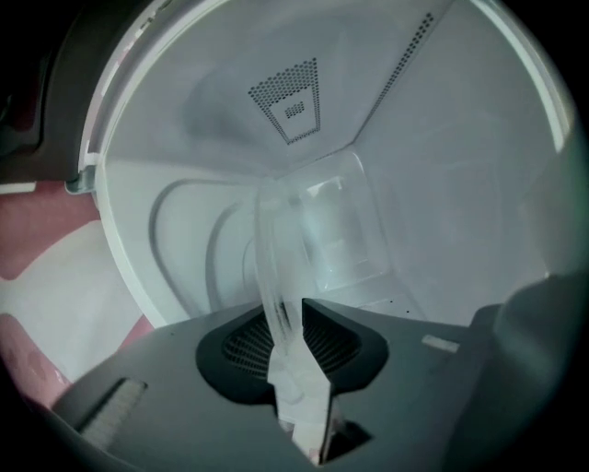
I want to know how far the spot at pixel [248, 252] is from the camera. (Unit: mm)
about 146 mm
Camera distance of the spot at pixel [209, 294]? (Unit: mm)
about 81 mm
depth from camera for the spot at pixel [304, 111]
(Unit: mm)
about 123 mm
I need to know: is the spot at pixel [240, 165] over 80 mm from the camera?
yes
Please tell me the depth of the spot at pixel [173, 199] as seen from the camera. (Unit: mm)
about 71 mm
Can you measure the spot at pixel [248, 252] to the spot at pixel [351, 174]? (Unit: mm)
about 243 mm
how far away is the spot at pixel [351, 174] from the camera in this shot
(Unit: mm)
about 255 mm
